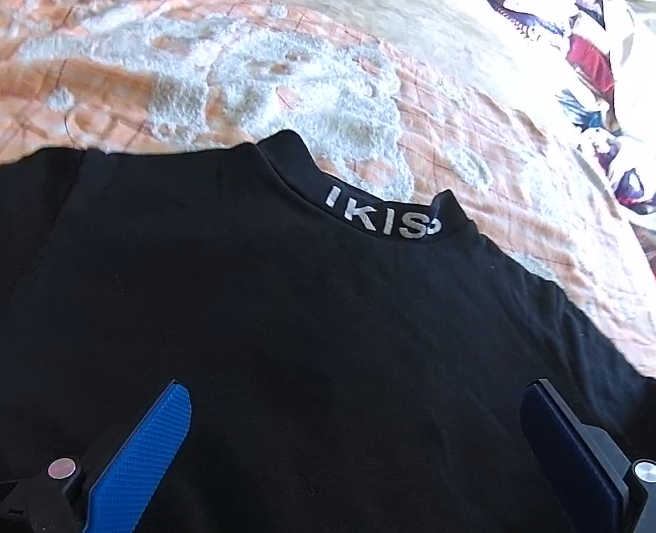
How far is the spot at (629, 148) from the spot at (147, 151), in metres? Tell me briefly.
The straight-line distance between the spot at (629, 148) and the spot at (147, 151) is 1.707 metres.
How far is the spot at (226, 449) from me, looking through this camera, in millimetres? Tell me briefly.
The depth of the spot at (226, 449) is 153 millimetres.
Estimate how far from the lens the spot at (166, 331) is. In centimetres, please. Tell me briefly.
Along the camera's viewing axis, the spot at (166, 331) is 16.9 centimetres out.
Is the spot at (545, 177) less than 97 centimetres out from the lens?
Yes
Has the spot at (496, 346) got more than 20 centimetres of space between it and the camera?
Yes
